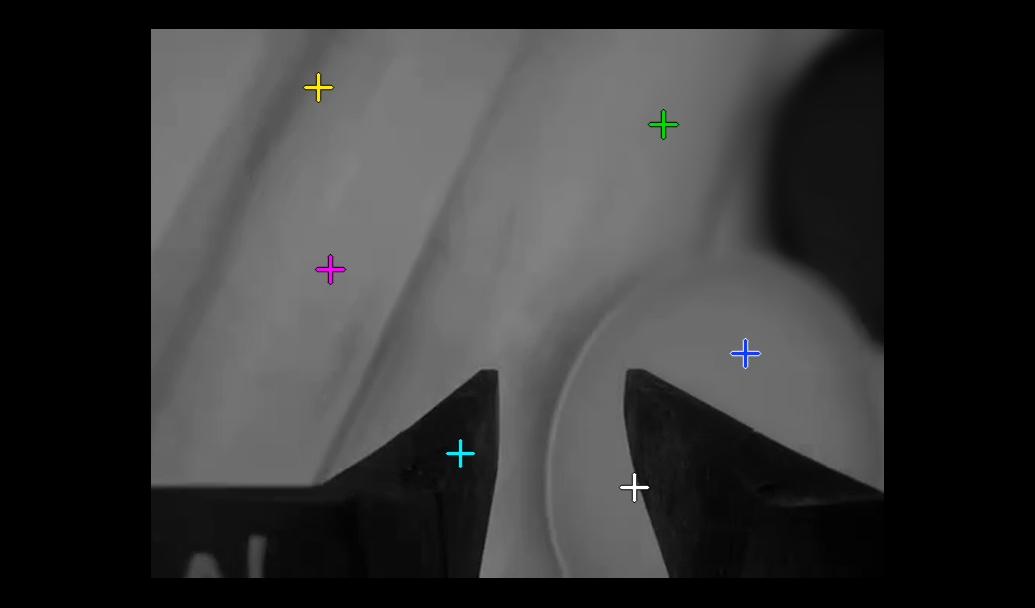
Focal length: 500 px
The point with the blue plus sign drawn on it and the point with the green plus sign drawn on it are fourteen centimetres apart.
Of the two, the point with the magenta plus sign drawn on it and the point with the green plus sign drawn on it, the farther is the point with the green plus sign drawn on it.
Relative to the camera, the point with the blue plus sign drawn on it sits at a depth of twenty-nine centimetres.
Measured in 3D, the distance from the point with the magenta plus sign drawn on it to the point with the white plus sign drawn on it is nineteen centimetres.
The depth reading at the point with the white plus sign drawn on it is twenty-six centimetres.
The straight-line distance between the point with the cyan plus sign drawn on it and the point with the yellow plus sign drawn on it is twenty centimetres.
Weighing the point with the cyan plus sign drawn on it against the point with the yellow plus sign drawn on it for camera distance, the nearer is the point with the cyan plus sign drawn on it.
